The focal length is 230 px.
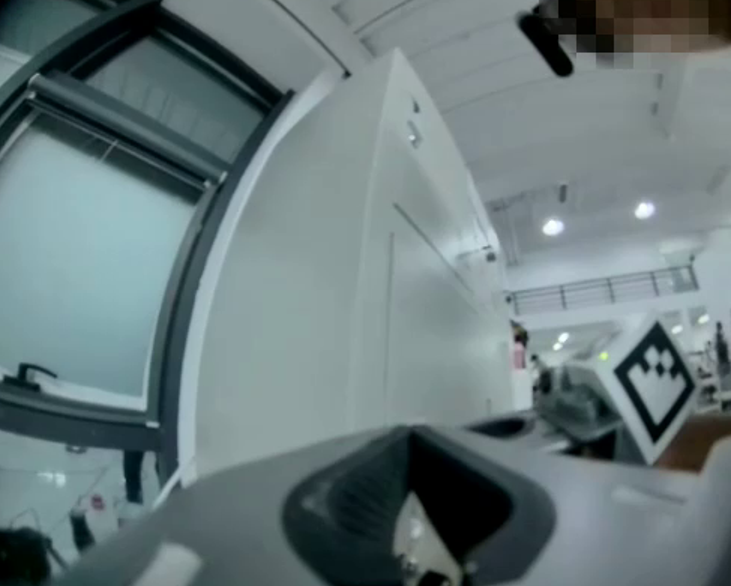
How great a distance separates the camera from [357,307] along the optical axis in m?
0.132

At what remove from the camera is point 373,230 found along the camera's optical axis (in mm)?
159

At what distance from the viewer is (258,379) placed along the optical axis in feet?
0.604

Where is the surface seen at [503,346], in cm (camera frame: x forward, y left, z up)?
(54.6, -38.6, -14.8)

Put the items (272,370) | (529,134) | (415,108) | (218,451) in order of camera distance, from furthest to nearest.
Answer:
(529,134), (415,108), (218,451), (272,370)

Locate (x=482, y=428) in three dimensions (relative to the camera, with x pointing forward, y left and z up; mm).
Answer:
(147, -92, -111)

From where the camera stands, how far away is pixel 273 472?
0.055 m

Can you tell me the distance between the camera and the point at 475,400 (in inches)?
10.73

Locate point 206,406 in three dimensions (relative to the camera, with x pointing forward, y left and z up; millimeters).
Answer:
(286, 242, -159)

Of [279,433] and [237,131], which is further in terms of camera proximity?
[237,131]

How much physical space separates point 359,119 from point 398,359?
0.267m

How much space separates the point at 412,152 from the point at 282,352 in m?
0.259

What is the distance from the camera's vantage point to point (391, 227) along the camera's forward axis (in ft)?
0.589

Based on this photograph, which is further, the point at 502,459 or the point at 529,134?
the point at 529,134

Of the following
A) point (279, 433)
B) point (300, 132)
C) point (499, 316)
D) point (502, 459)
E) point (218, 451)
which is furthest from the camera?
point (499, 316)

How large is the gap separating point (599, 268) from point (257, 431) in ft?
23.800

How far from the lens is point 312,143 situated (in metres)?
0.310

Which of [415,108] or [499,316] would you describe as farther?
[499,316]

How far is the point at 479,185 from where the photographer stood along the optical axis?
58.16 inches

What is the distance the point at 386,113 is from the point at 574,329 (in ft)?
21.779

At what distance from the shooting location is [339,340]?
13.0 centimetres

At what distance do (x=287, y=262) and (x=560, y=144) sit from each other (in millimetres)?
2003

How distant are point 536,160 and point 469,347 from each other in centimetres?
174.5
